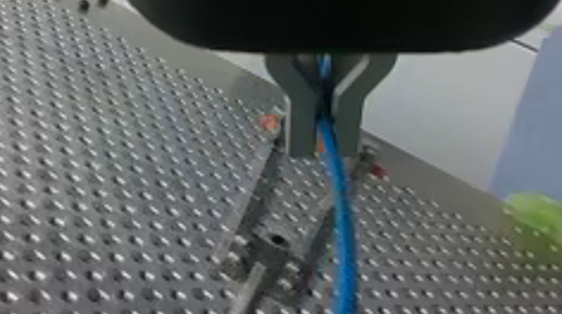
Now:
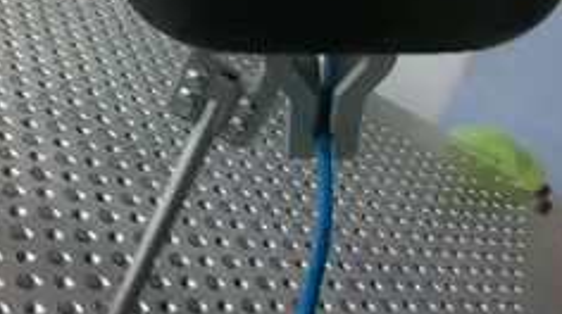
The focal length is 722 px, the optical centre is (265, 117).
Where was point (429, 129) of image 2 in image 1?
[482, 198]
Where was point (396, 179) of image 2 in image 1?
[449, 260]
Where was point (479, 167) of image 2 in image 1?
[535, 237]
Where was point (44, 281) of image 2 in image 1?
out of view
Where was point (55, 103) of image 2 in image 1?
[111, 212]
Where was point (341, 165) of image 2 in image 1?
[393, 250]
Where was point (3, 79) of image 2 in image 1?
[61, 191]
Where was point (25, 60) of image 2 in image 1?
[80, 167]
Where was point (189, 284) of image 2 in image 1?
out of view
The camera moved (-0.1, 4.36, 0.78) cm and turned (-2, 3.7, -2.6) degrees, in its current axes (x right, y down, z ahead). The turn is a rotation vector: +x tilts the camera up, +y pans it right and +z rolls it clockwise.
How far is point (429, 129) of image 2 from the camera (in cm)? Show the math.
Same point in image 1: (482, 198)
Lens distortion: small
Without the rotation = (482, 198) rotated by (2, -3.7, 2.6) degrees = (428, 180)
Disparity in y = 180 - 129 = 51 px
Pixels from centre = 180 - 117 = 63 px
Depth = (focal length · move down - pixels from centre · move ahead) / disparity = (722 · 4.36 - 63 · 0.78) / 51 = (3147.92 - 49.14) / 51 = 3098.78 / 51 = 60.8 cm
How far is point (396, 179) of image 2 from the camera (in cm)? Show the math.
Same point in image 1: (449, 260)
Lens distortion: small
Without the rotation = (449, 260) rotated by (2, -3.7, 2.6) degrees = (393, 239)
Disparity in y = 239 - 179 = 60 px
Pixels from centre = 239 - 117 = 122 px
Depth = (focal length · move down - pixels from centre · move ahead) / disparity = (722 · 4.36 - 122 · 0.78) / 60 = (3147.92 - 95.16) / 60 = 3052.76 / 60 = 50.9 cm
